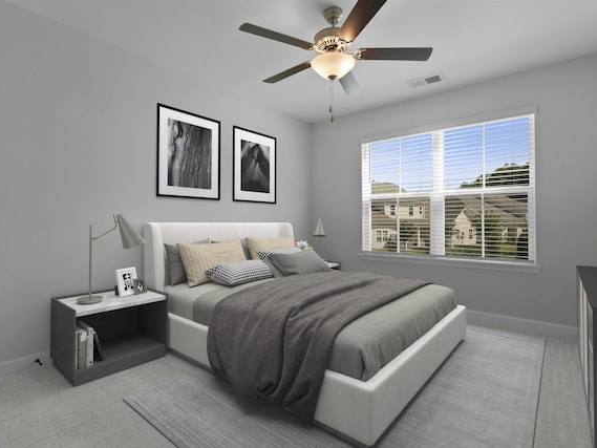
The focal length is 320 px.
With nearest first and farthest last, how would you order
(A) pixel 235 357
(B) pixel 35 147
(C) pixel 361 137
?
(A) pixel 235 357, (B) pixel 35 147, (C) pixel 361 137

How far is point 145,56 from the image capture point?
124 inches

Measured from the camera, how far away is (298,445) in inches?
64.1

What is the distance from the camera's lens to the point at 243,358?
2.00m

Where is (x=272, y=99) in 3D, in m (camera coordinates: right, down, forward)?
(-0.34, -1.62, 4.16)

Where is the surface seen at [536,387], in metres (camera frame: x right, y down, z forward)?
(1.66, 1.14, 2.17)

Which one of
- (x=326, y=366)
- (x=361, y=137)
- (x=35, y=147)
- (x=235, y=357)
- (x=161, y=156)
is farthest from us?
(x=361, y=137)

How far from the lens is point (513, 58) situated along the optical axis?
305 centimetres

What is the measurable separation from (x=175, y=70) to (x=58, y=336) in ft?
8.84

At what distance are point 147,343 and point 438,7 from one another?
356cm

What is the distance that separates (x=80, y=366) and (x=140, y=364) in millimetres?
411

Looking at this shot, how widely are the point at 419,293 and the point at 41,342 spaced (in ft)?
9.99

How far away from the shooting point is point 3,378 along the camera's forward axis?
7.78 feet

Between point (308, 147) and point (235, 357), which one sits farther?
point (308, 147)

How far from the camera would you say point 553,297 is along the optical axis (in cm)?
318

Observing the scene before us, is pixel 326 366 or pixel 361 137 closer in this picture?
pixel 326 366

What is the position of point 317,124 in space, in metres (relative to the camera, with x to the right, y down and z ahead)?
(0.31, -1.60, 5.11)

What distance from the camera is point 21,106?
2478mm

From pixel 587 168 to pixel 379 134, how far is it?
2277mm

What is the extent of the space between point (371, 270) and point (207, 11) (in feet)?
11.5

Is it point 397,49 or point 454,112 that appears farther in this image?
point 454,112

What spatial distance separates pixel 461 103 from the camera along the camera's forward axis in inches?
147

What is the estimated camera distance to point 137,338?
2.94m
